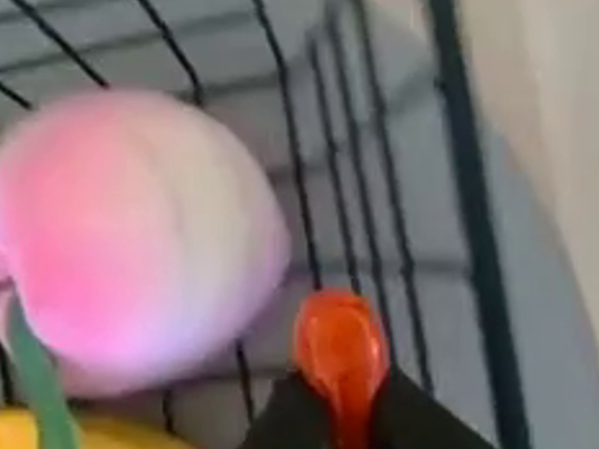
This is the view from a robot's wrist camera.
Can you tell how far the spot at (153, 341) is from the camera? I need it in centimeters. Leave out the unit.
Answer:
18.6
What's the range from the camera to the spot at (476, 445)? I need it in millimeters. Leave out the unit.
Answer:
83
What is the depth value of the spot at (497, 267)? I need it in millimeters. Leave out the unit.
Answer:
123
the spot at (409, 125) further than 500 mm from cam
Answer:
no
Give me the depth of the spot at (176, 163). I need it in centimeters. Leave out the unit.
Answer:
18.9
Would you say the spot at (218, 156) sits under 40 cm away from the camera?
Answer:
yes
